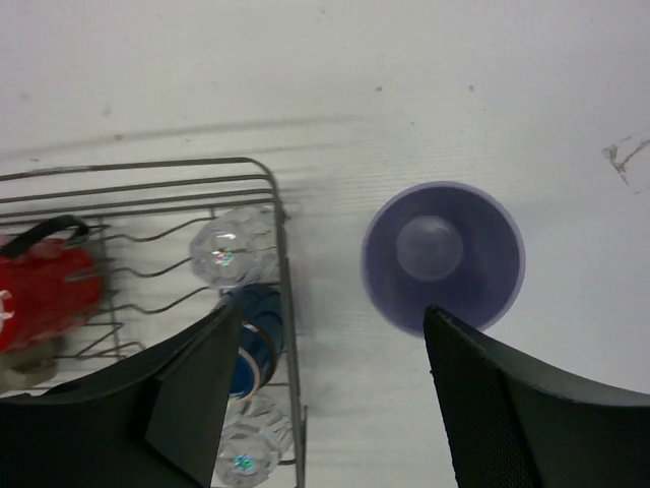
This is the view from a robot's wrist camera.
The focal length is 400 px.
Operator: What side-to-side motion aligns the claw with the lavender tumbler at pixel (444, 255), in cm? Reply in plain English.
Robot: The left/right gap between the gripper fingers and the lavender tumbler at pixel (444, 255) measures 9.2cm to the right.
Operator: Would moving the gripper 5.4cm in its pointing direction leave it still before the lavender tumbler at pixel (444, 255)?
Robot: Yes.
